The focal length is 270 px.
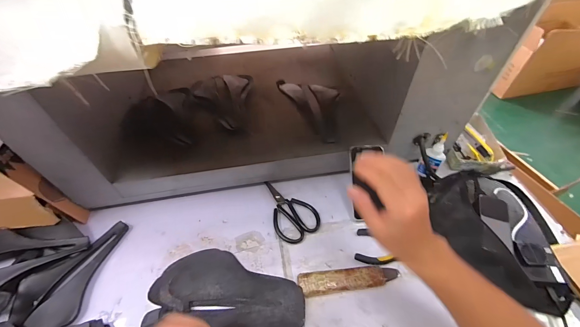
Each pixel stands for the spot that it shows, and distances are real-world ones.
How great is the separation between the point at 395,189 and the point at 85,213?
64.4 cm

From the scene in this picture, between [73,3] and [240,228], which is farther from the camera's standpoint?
[240,228]

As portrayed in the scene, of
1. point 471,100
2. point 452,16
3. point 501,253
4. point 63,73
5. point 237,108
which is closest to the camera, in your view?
point 63,73

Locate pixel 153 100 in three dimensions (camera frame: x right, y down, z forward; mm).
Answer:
(-354, -163, 693)

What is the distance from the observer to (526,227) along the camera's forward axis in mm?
578

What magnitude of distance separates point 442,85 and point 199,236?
58.3 cm

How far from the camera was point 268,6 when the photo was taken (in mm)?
327

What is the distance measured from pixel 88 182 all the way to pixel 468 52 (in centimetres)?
75.6

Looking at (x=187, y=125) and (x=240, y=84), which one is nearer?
(x=187, y=125)

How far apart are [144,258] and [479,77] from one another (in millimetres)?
749

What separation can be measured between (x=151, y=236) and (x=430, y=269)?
1.749ft

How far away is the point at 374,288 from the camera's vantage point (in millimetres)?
493

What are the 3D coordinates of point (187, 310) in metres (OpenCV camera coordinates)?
(-0.183, 0.262, 0.475)

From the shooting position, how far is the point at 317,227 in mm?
582

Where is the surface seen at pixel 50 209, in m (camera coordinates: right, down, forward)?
(-0.488, 0.093, 0.543)

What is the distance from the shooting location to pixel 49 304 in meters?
0.480

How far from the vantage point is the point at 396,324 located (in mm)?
459

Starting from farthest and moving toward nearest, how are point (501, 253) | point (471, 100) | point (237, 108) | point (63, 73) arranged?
point (237, 108), point (471, 100), point (501, 253), point (63, 73)

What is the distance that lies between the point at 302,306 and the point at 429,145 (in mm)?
446

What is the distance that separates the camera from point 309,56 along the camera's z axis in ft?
2.798

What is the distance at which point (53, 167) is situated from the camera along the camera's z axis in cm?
50.3

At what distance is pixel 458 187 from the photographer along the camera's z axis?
545 mm

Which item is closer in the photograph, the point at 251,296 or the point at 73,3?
the point at 73,3
